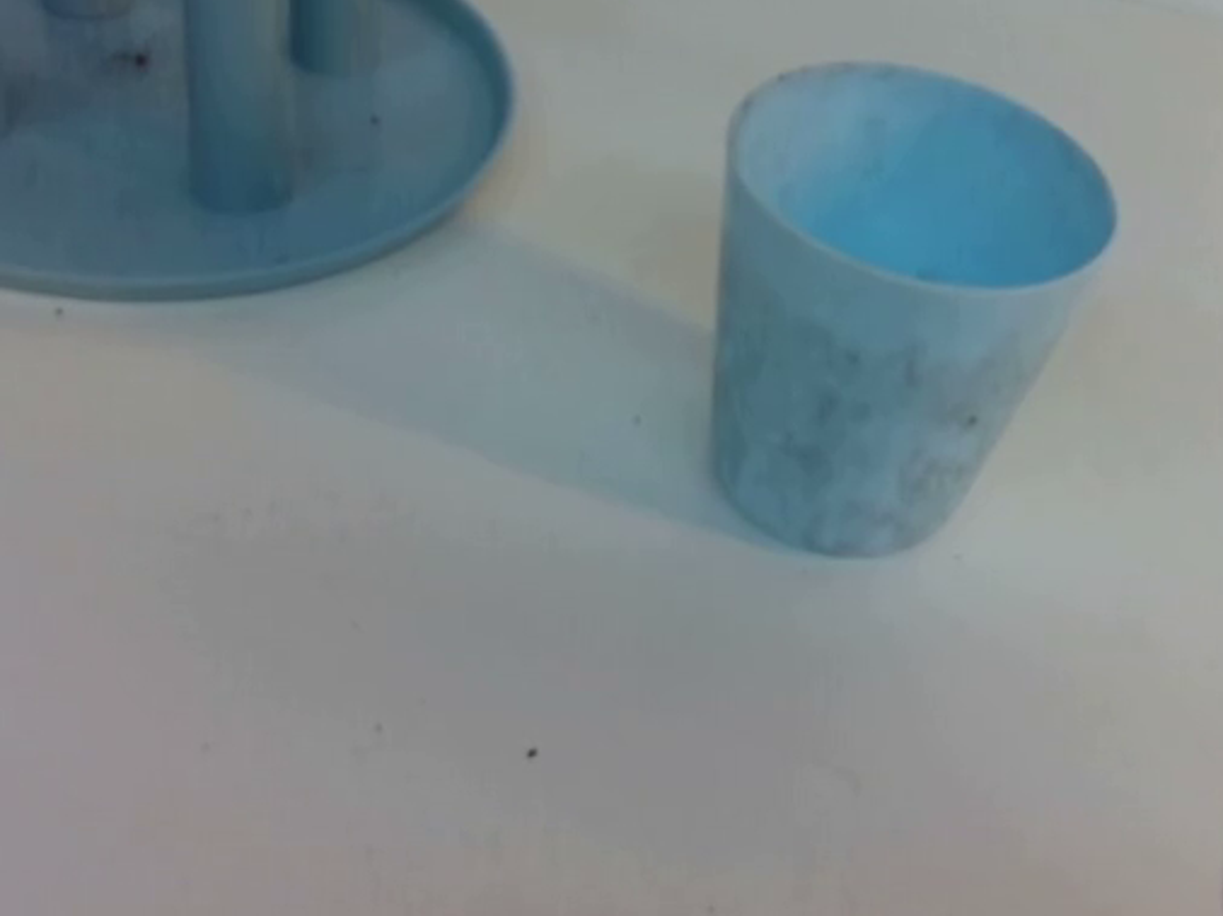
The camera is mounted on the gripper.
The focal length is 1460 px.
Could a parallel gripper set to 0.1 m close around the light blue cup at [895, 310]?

Yes

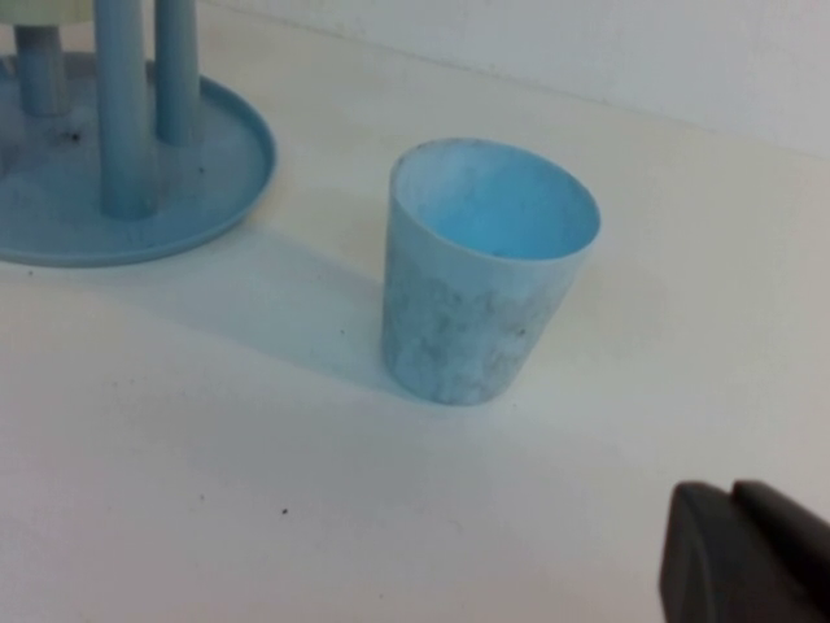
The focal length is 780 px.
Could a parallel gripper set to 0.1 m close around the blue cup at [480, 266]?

Yes

